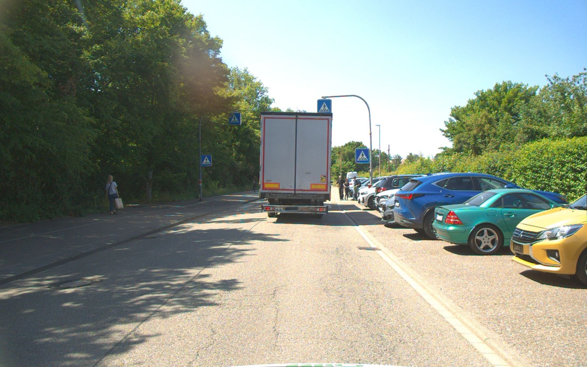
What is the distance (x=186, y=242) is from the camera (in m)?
12.5

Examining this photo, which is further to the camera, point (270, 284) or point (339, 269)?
point (339, 269)

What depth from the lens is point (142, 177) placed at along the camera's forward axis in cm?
3324

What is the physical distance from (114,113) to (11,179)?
733cm

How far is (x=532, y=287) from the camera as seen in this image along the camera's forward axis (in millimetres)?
6964

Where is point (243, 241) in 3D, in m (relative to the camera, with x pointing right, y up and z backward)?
(-1.34, -1.43, -12.10)

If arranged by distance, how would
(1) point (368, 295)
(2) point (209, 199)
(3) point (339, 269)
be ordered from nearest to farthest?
(1) point (368, 295) → (3) point (339, 269) → (2) point (209, 199)

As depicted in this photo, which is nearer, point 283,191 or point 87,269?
point 87,269

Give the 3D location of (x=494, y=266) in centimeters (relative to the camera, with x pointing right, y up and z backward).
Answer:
(345, -144, -867)

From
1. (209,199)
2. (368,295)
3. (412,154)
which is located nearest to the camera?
(368,295)

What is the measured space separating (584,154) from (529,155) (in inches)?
140

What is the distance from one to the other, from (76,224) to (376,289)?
12865 mm

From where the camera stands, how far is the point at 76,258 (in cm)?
1045

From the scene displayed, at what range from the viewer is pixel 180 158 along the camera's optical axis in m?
37.2

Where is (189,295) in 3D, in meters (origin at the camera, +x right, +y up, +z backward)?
(-1.41, -1.42, -6.40)

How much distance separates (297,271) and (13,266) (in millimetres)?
5194

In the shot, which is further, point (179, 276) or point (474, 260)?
point (474, 260)

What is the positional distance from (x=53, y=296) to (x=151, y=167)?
26003 mm

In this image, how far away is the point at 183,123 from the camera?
38.0m

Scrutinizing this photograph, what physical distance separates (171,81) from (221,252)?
57.3ft

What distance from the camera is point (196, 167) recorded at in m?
41.5

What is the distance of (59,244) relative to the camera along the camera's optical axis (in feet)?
39.2

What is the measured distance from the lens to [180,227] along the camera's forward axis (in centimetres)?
1702
